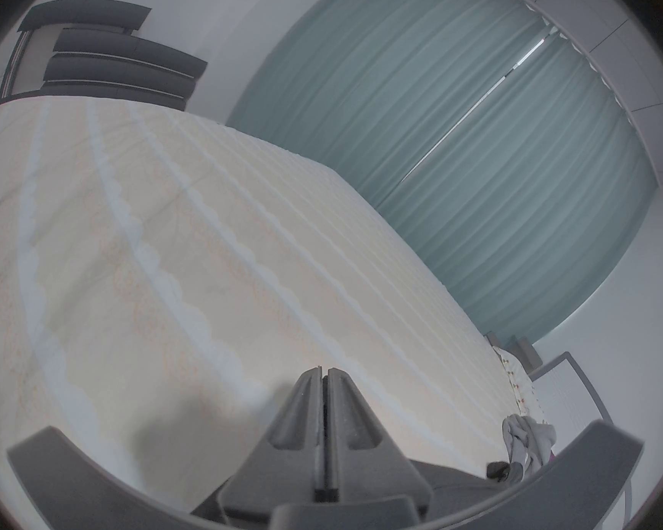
> Next: the surface at column 503, row 309 or the surface at column 238, row 139, which is closer to the camera?
Pretty sure it's the surface at column 238, row 139.
> Is the surface at column 472, row 187 in excess of 50 cm from the lens? (Y/N)
Y
> I'm trying to figure out if the surface at column 302, row 230 or the surface at column 393, row 97 is closer to the camera. Which?
The surface at column 302, row 230 is nearer the lens.
> How far off is the surface at column 244, row 110 from whoever took this picture, in cm?
148.0 cm.
> 50 cm — is the surface at column 448, row 264 closer than that to the camera? (Y/N)
N
> Compute the norm of the vector from the surface at column 448, row 264 to the surface at column 238, row 139. Answer in cm.
I'd say 138.3 cm.
